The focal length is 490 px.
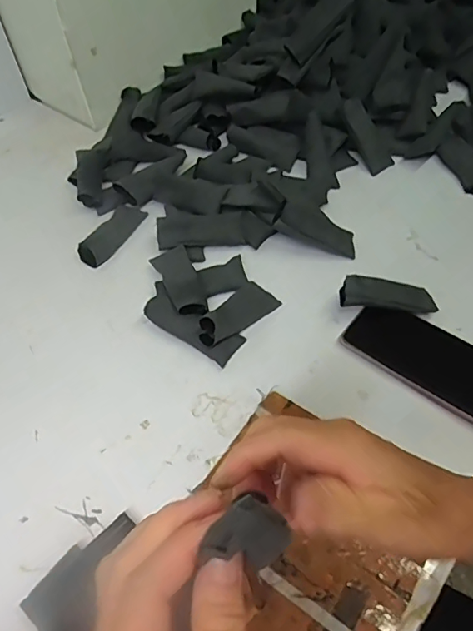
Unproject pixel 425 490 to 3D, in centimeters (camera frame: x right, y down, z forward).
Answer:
(8.4, 7.8, 21.8)

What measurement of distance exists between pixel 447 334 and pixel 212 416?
9.97 inches

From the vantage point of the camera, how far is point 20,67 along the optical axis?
79.8 centimetres

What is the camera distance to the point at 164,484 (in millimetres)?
426

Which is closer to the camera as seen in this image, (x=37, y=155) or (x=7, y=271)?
(x=7, y=271)

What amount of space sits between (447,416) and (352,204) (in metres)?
0.31

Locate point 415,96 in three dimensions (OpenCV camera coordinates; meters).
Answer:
(0.251, -0.308, 0.683)

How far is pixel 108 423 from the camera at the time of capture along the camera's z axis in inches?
18.30

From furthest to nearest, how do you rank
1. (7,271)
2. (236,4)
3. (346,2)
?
(236,4)
(346,2)
(7,271)

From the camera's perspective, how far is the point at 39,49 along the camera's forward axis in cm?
73.6

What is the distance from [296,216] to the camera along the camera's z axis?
0.56 metres

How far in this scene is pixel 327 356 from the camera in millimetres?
492

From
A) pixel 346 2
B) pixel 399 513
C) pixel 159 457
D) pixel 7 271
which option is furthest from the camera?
pixel 346 2

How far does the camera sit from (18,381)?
19.57 inches

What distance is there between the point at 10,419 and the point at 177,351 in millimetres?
174

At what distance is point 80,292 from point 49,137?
1.079 ft

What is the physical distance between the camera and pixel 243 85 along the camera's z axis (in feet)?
2.27

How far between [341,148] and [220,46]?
1.197 feet

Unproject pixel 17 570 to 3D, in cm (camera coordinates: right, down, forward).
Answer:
(-17.7, 20.5, 39.1)

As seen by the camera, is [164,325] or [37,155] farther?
[37,155]

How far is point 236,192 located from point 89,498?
0.39 m

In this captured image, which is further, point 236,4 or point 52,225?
point 236,4

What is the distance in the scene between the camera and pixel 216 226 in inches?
23.48
